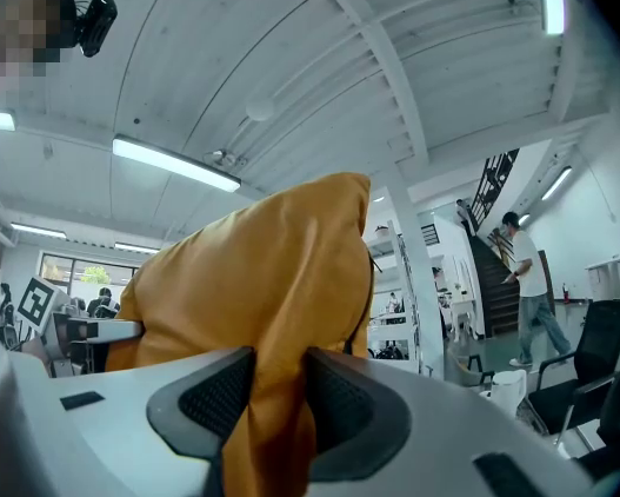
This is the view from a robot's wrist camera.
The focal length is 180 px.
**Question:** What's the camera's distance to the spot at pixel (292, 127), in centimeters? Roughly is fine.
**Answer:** 141 cm

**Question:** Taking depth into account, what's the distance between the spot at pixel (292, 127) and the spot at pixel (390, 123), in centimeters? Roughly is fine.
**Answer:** 88 cm

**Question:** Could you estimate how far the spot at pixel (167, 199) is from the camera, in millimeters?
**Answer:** 1967 mm

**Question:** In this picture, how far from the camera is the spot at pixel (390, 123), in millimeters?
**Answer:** 1408 mm

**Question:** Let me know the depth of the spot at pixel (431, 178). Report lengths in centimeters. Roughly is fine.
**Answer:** 194 cm

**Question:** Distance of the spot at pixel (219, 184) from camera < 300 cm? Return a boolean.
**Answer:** true

